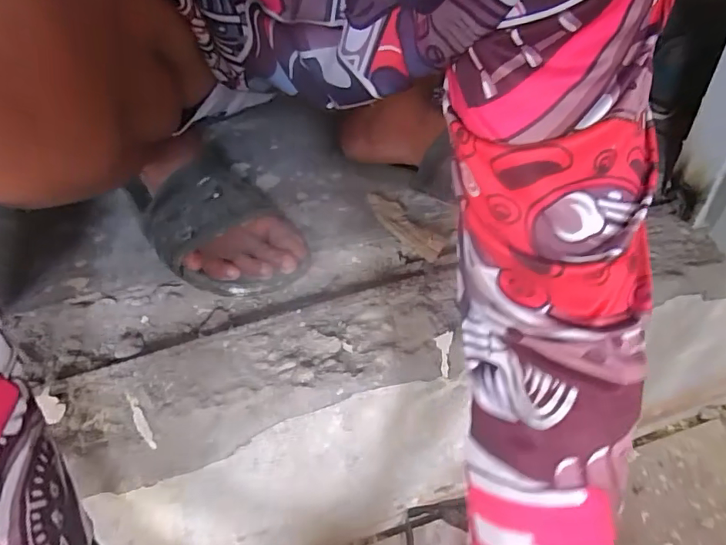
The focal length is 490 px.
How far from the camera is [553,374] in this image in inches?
9.39

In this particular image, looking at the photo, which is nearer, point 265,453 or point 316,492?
point 265,453

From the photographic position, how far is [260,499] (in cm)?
47.0

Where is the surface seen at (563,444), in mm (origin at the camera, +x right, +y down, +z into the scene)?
(97, 83, 234)

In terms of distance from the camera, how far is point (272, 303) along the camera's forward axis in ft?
1.614

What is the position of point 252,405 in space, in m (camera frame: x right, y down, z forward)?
(-0.090, 0.110, 0.417)

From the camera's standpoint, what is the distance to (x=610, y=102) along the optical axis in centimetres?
19.9

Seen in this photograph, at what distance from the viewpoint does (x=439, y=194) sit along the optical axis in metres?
0.615

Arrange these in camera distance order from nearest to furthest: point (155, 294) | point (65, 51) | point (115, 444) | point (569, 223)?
point (65, 51) < point (569, 223) < point (115, 444) < point (155, 294)

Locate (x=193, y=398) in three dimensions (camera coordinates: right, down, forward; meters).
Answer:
(-0.139, 0.103, 0.418)

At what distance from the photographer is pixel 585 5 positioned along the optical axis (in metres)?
0.179

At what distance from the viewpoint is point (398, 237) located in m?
0.533

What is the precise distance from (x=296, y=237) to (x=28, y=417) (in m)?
0.268

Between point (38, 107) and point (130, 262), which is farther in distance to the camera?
point (130, 262)

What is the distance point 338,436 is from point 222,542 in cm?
17.2

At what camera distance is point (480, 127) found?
0.216 meters

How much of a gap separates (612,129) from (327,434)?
342mm

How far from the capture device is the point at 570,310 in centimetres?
22.5

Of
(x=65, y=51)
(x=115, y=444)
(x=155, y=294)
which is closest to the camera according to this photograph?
(x=65, y=51)

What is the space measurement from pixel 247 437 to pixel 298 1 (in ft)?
1.065

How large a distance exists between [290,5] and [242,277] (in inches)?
10.98

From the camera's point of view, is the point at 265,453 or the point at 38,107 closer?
the point at 38,107

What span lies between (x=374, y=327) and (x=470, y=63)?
0.950 feet
